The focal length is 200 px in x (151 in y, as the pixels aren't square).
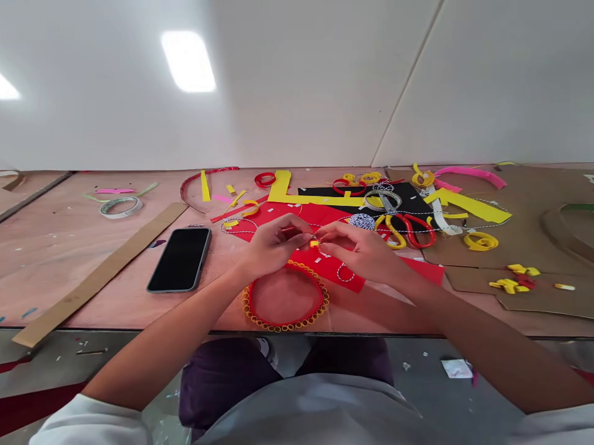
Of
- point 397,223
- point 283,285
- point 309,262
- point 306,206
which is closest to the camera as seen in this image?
point 283,285

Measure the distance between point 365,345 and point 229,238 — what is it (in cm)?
44.5

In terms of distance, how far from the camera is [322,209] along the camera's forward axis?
1.589 ft

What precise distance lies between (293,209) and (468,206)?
413mm

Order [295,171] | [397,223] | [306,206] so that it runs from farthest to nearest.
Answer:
1. [295,171]
2. [306,206]
3. [397,223]

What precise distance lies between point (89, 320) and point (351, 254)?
427mm

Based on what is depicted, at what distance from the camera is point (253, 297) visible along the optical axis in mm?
321

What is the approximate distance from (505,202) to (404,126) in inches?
13.88

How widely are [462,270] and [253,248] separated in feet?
1.244

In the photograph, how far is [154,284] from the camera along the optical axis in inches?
12.24

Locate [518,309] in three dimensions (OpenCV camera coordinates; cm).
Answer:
(34.2, 17.9, 33.6)

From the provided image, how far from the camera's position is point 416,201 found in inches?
19.93

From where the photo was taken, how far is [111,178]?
570 millimetres

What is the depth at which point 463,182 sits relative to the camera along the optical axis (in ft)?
1.948

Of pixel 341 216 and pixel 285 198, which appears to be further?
pixel 285 198

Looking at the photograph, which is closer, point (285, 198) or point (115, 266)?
point (115, 266)

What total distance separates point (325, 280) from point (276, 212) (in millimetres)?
232

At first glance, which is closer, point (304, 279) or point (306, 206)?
point (304, 279)

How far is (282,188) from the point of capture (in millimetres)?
536

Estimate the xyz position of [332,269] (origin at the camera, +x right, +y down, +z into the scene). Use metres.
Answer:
(0.063, 0.114, 0.362)

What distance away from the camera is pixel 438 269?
0.373 metres

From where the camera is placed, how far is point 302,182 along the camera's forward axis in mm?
561

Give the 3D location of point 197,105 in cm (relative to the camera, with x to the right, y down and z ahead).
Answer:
(-23.5, -36.8, 44.1)
